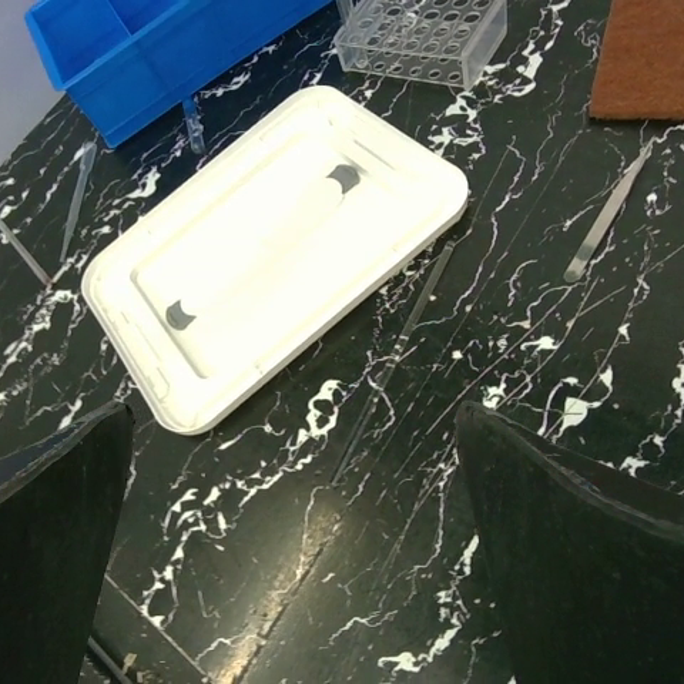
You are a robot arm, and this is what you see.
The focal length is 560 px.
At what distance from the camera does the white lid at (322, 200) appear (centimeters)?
Approximately 47.0 cm

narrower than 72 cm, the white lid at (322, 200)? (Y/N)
Y

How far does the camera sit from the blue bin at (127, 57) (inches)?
Approximately 21.2 in

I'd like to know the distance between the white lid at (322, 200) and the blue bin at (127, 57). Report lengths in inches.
Approximately 10.0 in

